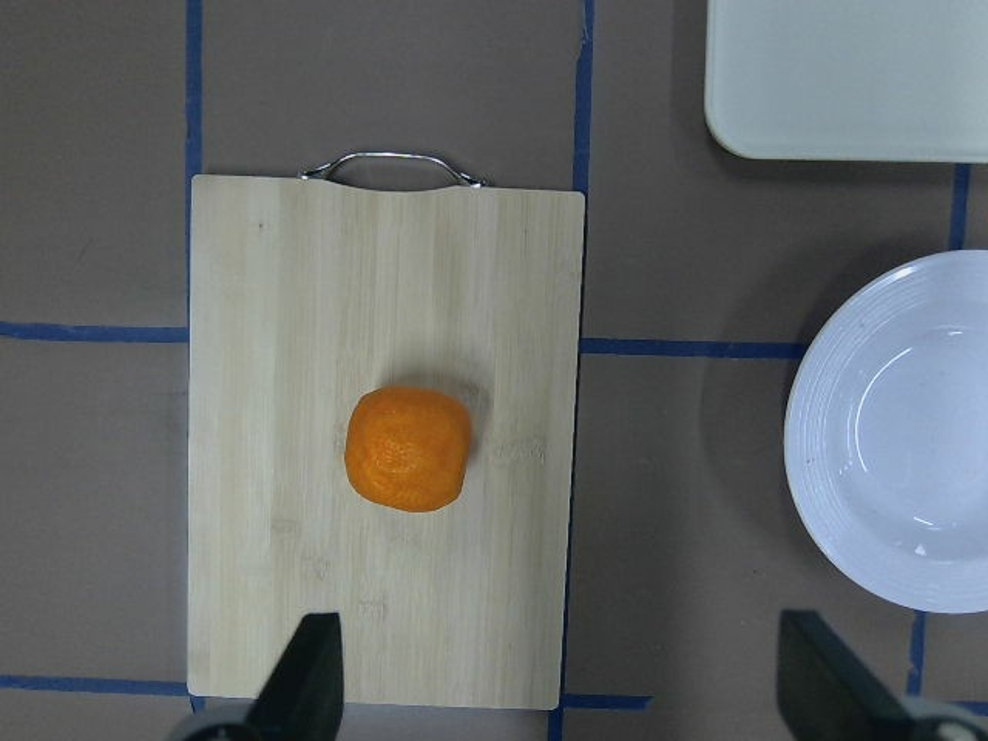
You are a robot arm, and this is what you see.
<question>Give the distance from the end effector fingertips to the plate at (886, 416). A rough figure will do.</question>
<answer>It measures 0.38 metres.</answer>
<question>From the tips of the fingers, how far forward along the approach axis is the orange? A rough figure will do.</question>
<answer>Still 0.22 metres.</answer>
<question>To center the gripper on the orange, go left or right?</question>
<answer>Left.</answer>
